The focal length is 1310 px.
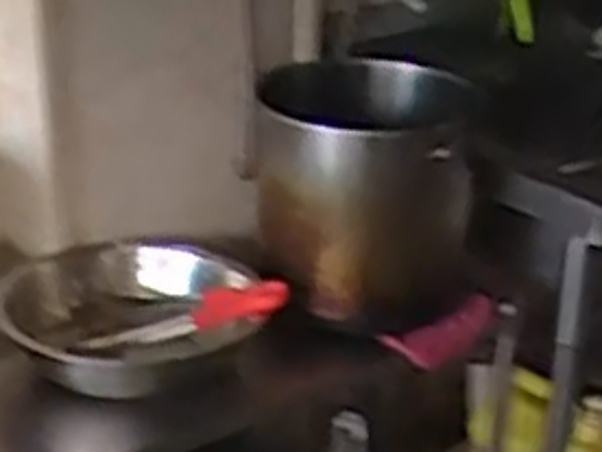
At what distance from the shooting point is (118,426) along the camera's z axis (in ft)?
5.26

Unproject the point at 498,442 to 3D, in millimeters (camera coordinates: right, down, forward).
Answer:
(330, 361, 2167)

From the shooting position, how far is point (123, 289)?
1.74m

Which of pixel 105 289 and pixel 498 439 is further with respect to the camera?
pixel 498 439

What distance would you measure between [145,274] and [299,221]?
21.8cm

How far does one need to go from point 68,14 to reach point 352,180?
432 millimetres

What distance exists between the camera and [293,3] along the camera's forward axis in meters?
1.80

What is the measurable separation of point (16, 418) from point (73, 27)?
20.53 inches

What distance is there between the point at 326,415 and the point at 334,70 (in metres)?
0.53

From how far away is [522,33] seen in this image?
2.12 metres

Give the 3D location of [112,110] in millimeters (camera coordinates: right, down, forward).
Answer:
(-264, -161, 1846)

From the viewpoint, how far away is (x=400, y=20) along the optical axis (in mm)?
1930

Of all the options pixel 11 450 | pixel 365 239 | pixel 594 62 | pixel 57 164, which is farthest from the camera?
pixel 594 62

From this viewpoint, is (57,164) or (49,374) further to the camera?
(57,164)

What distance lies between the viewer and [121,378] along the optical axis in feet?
5.12

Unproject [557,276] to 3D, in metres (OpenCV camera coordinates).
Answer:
(0.348, 0.068, 1.773)

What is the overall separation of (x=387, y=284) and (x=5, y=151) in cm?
55.7

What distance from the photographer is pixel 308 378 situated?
1916 millimetres

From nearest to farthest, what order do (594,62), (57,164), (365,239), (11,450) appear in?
(11,450) < (365,239) < (57,164) < (594,62)

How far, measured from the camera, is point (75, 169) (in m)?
1.89

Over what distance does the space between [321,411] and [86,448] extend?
0.48 metres

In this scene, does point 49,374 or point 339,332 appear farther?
point 339,332

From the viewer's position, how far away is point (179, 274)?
174.4 centimetres
